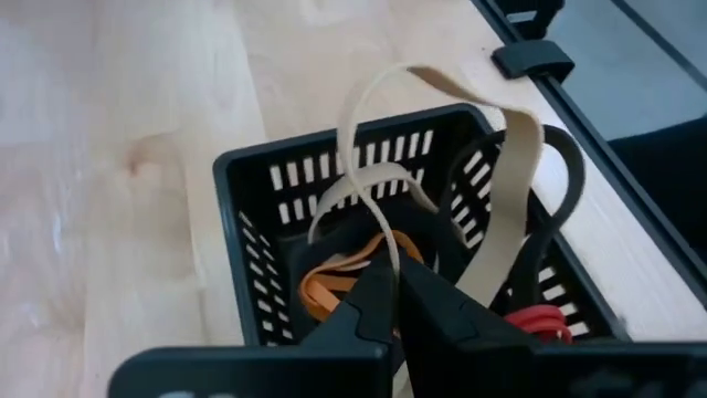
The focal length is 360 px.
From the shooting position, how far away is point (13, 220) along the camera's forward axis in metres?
0.17

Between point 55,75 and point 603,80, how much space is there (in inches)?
68.35

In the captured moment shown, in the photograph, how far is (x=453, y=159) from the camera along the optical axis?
16.1 centimetres

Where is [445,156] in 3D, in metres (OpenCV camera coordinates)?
(0.041, -0.022, 0.166)

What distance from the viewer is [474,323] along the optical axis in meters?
0.06

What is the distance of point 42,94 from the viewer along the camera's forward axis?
209 mm

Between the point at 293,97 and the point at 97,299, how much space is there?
146 millimetres

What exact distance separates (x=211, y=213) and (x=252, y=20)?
157 millimetres

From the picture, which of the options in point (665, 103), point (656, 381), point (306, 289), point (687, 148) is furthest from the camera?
point (665, 103)

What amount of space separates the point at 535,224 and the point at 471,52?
0.17m

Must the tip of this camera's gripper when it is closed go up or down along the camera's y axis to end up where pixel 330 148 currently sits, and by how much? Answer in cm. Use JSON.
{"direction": "up", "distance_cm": 4.0}

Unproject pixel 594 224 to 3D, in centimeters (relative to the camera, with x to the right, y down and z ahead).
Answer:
(12.8, 1.2, 19.1)

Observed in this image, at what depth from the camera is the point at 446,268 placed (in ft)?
0.50

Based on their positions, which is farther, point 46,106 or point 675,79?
point 675,79

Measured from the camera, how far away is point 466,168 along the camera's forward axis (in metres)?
0.16

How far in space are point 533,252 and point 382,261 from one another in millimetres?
56

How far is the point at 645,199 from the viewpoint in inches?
7.95

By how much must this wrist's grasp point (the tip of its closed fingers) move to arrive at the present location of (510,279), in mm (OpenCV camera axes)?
(44, 7, 15)

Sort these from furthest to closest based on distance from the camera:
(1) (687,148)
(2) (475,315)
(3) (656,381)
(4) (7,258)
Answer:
(1) (687,148)
(4) (7,258)
(2) (475,315)
(3) (656,381)

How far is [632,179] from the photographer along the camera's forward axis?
0.21 metres

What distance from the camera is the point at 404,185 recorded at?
171mm

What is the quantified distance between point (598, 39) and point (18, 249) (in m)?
2.00

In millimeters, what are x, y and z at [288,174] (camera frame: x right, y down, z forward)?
(-27, -12, 145)

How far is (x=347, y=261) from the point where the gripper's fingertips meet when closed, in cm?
4.3

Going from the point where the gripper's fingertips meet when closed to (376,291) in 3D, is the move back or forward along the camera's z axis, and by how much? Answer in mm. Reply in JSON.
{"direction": "back", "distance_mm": 31}

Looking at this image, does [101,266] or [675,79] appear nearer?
[101,266]

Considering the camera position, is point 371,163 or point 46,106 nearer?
point 371,163
